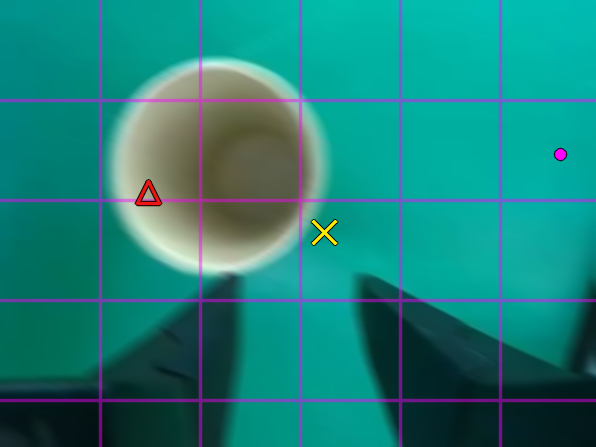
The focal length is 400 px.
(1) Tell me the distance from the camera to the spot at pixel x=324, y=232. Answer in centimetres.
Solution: 27.8cm
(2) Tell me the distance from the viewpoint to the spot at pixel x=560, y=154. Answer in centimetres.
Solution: 26.8cm
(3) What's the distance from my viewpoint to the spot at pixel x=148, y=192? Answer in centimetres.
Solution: 16.1cm
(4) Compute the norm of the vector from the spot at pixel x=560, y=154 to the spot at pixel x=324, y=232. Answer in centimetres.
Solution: 15.9cm
